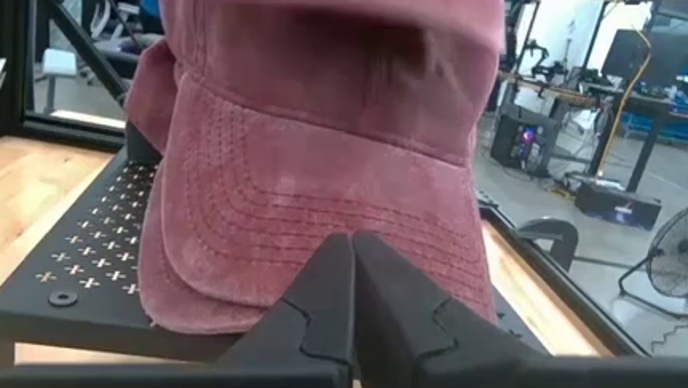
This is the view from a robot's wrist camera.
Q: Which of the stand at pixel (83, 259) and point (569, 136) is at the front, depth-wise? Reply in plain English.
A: The stand at pixel (83, 259) is closest.
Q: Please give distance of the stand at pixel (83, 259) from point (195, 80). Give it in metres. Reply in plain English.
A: Around 0.092 meters.
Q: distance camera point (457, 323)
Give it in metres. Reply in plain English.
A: About 0.069 meters from the camera.
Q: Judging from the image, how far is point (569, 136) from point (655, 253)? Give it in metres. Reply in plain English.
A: About 2.378 meters, straight-line.
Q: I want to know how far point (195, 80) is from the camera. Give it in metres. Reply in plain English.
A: Roughly 0.169 meters from the viewpoint.
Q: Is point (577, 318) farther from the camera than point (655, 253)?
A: No.
